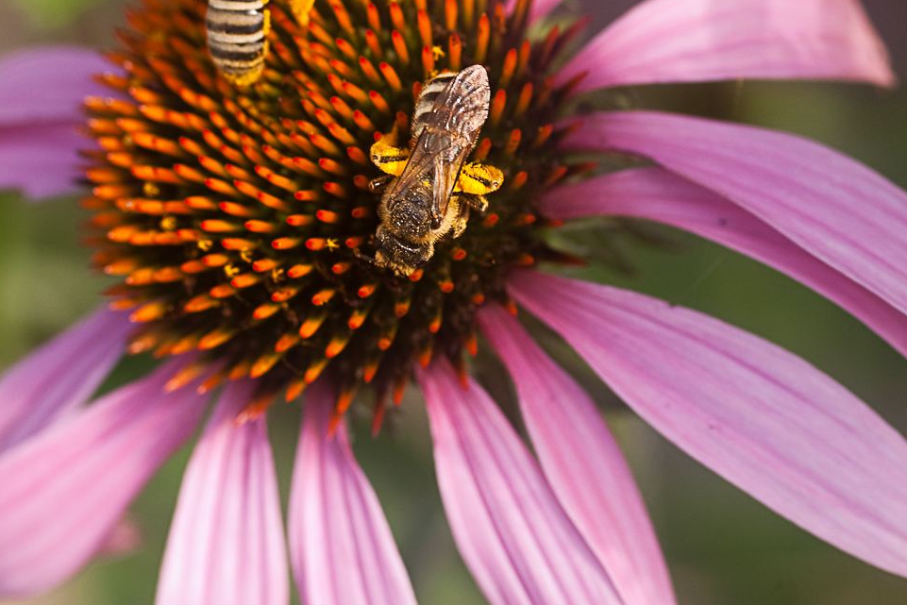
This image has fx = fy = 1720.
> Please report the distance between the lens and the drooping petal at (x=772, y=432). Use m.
~0.088 m.
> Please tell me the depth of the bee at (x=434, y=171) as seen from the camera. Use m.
~0.091 m.
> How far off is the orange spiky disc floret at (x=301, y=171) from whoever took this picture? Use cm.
~10.0 cm.
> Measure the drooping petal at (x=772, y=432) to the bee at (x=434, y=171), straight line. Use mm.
~22 mm.
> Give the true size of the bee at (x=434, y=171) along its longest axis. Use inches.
~0.5 in.
